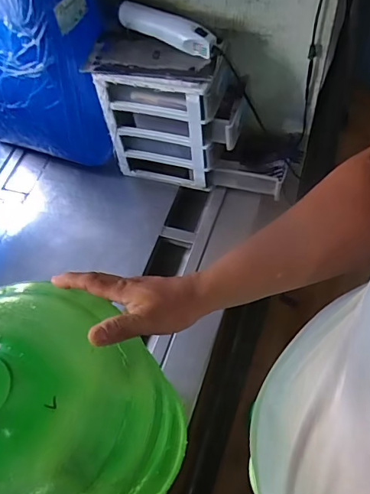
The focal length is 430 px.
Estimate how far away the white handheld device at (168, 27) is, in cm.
74.8
